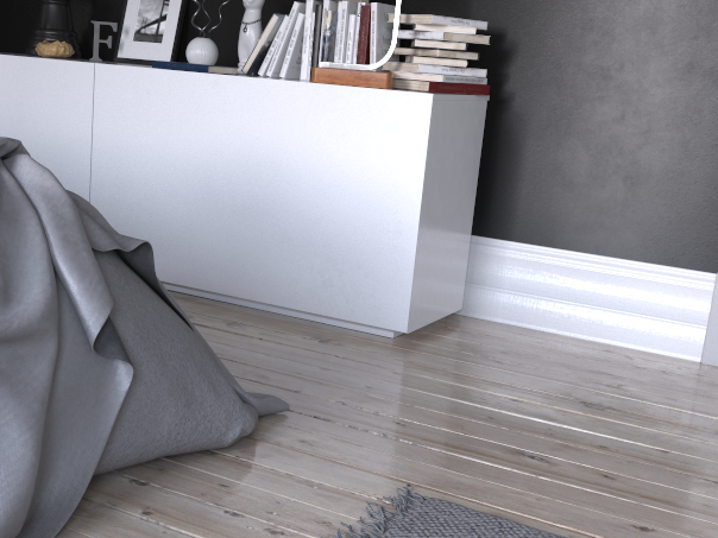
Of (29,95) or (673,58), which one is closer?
(673,58)

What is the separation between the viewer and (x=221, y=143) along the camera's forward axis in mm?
4007

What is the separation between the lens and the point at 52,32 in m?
4.80

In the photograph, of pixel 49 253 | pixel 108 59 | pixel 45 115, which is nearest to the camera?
pixel 49 253

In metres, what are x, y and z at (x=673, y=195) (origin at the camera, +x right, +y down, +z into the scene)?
(1.14, -0.27, 3.96)

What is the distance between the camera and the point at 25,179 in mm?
2352

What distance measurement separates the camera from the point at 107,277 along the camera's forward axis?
2.40 meters

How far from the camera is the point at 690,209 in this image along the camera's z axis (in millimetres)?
3939

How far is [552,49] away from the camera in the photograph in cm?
408

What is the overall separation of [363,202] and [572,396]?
3.28 feet

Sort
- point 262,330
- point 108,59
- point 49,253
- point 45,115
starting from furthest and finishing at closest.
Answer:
point 108,59
point 45,115
point 262,330
point 49,253

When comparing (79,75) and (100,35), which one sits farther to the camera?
(100,35)

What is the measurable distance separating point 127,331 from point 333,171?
5.25 feet

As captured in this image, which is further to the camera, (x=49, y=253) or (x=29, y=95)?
(x=29, y=95)

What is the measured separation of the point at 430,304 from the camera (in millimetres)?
3940

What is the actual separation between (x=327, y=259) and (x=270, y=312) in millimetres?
358

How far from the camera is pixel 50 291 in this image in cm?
214

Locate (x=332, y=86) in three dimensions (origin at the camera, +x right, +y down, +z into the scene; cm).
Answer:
(-10, -65, 377)

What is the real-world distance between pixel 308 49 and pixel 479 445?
1957mm

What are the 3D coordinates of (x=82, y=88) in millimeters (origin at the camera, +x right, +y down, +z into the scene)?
(-1132, -741, 4268)

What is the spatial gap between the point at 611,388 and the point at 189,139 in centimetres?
182

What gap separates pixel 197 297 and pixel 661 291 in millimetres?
1771

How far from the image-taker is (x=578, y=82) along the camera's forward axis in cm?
406
